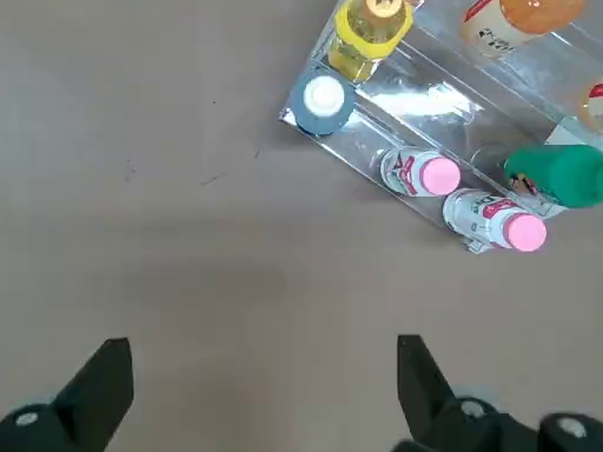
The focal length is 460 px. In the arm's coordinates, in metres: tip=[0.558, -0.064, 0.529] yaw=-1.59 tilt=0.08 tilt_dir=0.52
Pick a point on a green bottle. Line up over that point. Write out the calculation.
Green bottle: pixel (572, 174)
Where the gripper would land: (303, 199)
Offset right in the image ≈ 0.264 m
Offset up in the image ≈ 0.044 m
Image right, in the arm's axes = (cos(yaw), sin(yaw)) = (cos(-1.59), sin(-1.59)) = (-0.019, -1.000)
Image up, in the arm's axes = (-sin(yaw), cos(yaw)) = (1.000, -0.019)
Move = offset right · image right + offset up · image up = 0.264 · (-0.019, -1.000) + 0.044 · (1.000, -0.019) = (0.039, -0.265) m
New position = tip + move = (0.558, -0.064) + (0.039, -0.265) = (0.597, -0.329) m
Distance to move = √(0.039² + (-0.265)²) = 0.268 m
Lined up before the move (within 0.02 m)? 0.268 ≥ 0.02, so no
